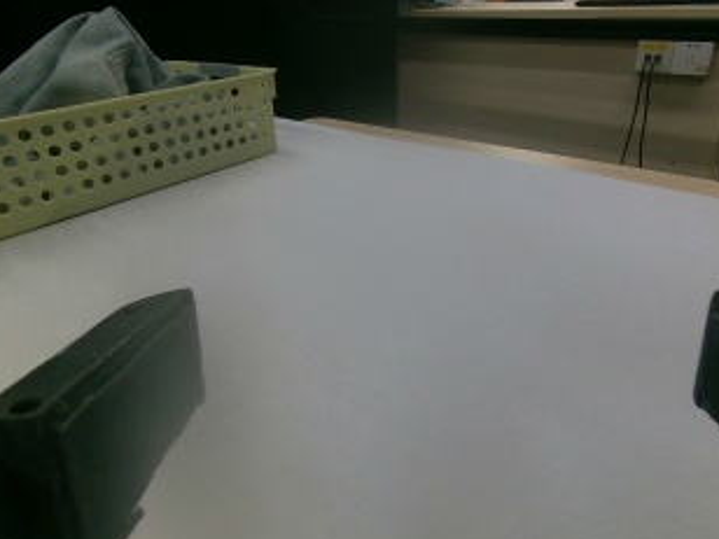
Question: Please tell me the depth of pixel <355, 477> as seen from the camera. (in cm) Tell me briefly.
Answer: The distance between the lens and pixel <355, 477> is 18.1 centimeters.

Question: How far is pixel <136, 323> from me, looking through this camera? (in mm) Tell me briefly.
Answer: The camera sees pixel <136, 323> at a depth of 76 millimeters.

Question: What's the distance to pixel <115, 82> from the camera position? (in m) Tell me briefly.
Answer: Pixel <115, 82> lies at roughly 0.435 meters from the camera.

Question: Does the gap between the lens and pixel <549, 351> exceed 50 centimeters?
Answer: No

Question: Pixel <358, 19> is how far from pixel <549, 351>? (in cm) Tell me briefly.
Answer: In the real scene, pixel <549, 351> and pixel <358, 19> are separated by 130.7 centimeters, point to point.

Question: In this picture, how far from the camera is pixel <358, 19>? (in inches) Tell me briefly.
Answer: Relative to the camera, pixel <358, 19> sits at a depth of 52.5 inches.

